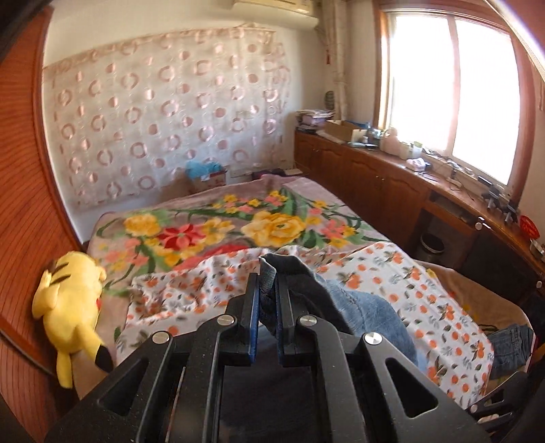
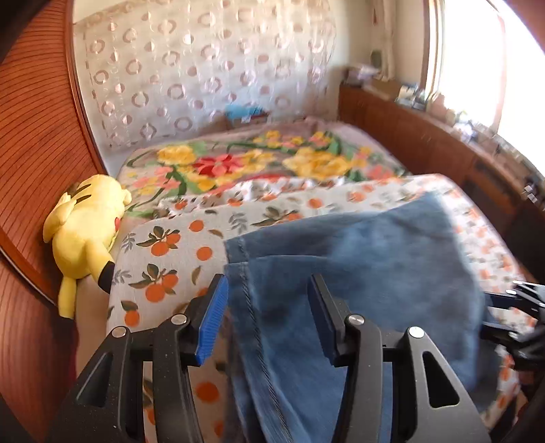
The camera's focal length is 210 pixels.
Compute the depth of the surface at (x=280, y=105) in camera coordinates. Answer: approx. 168 cm
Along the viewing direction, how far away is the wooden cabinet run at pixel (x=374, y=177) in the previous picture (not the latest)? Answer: approx. 140 cm
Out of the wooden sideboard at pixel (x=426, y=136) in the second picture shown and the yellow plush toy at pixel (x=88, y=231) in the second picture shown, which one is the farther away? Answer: the wooden sideboard
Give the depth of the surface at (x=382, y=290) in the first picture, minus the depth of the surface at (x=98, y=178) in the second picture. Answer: -15 cm
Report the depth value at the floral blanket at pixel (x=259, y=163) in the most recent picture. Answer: approx. 87 cm
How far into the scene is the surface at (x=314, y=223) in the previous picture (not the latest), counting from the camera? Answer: approx. 103 cm
